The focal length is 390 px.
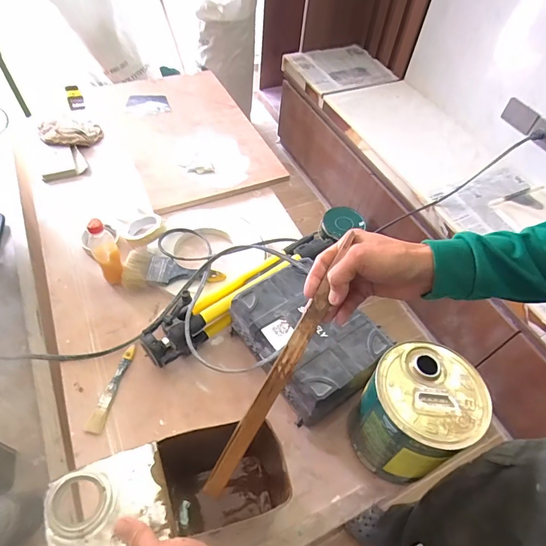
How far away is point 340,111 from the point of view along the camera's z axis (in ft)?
5.323

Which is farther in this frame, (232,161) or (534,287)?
(232,161)

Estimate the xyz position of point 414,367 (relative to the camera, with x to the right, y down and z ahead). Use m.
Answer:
(0.215, 0.144, 0.593)

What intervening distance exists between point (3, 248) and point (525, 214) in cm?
159.9

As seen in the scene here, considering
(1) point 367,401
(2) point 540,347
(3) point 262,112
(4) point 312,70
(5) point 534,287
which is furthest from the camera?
(3) point 262,112

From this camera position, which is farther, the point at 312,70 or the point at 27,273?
the point at 312,70

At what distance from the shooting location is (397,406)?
21.46 inches

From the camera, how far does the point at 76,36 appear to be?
5.512 ft

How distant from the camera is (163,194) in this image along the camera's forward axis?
106.1 centimetres

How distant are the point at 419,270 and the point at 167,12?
199.9cm

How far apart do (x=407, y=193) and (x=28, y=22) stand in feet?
5.702

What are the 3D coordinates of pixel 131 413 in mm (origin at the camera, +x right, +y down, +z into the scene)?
(-258, 256, 710)

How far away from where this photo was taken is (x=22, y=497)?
0.699 meters

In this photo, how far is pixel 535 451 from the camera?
56.6 cm

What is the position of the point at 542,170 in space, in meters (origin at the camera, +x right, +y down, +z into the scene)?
(0.899, -0.343, 1.298)

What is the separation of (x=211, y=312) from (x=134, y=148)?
24.39 inches

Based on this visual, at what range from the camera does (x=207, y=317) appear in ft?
2.478

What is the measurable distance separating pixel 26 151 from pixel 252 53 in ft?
3.944

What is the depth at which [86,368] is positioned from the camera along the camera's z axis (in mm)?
760

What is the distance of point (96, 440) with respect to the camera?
2.250 ft

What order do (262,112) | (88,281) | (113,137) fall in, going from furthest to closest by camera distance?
1. (262,112)
2. (113,137)
3. (88,281)

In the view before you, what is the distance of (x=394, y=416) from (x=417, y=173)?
1.366m

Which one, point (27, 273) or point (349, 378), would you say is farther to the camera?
point (27, 273)
